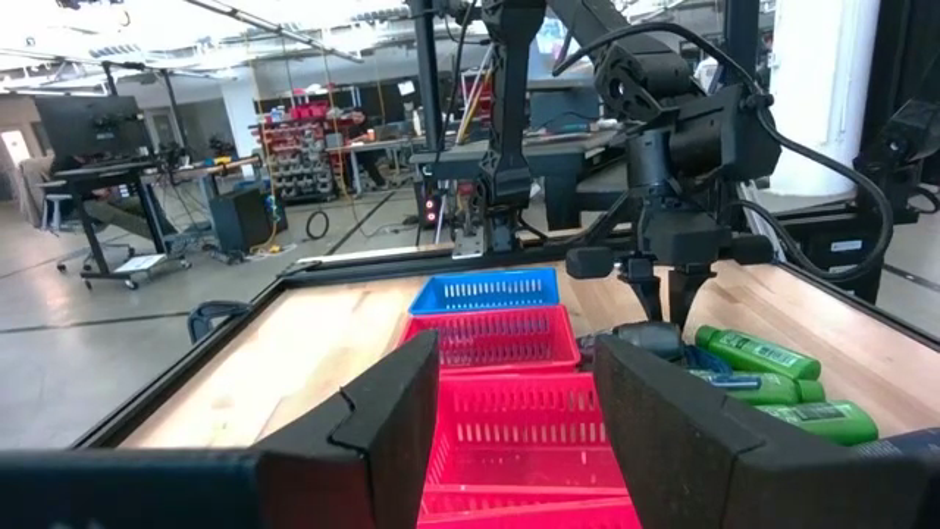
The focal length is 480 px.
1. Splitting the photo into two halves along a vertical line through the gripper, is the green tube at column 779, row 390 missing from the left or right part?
left
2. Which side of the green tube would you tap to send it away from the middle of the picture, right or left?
left
